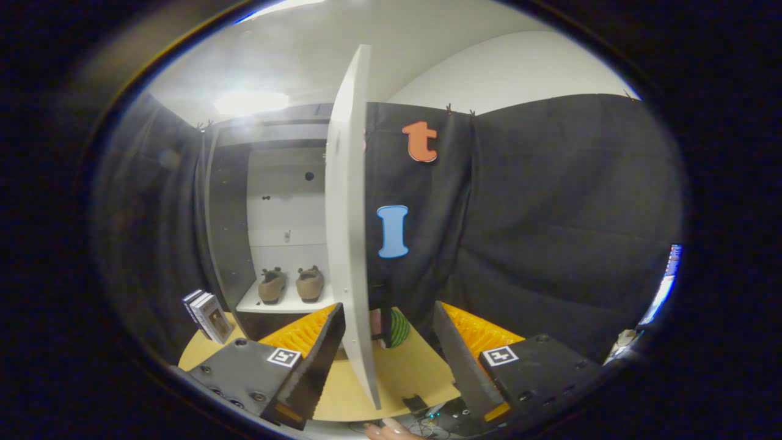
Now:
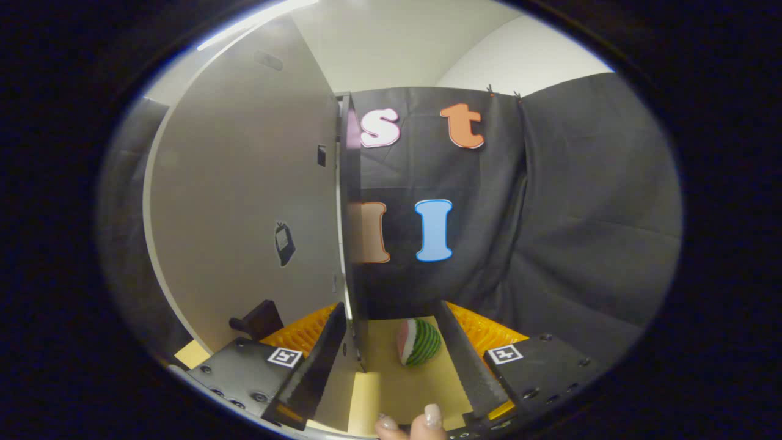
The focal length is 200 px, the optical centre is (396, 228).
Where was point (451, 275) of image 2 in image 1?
[408, 269]
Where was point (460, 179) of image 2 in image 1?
[416, 188]
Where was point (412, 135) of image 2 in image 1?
[376, 149]
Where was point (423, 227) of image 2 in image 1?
[383, 229]
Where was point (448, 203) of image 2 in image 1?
[405, 208]
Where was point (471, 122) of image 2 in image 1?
[428, 139]
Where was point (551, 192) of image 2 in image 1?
[491, 199]
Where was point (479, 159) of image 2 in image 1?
[432, 171]
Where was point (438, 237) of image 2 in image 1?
[397, 237]
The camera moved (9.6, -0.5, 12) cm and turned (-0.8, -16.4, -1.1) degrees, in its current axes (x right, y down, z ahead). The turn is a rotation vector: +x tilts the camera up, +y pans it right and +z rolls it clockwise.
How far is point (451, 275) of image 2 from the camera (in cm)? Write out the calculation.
In image 1: (408, 269)
Lens distortion: too large to triangulate
Depth ≈ 76.1 cm
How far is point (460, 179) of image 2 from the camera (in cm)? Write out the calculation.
In image 1: (416, 188)
Lens distortion: too large to triangulate
Depth ≈ 68.8 cm
